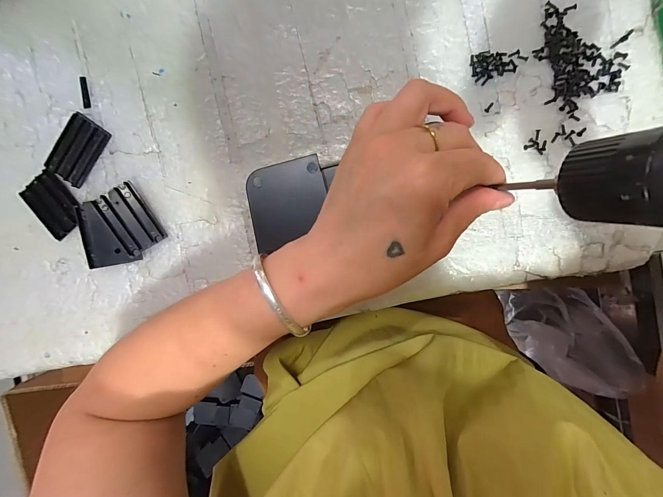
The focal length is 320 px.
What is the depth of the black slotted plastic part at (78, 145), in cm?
27.1
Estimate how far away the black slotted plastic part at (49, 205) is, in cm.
27.8
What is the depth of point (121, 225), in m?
0.26
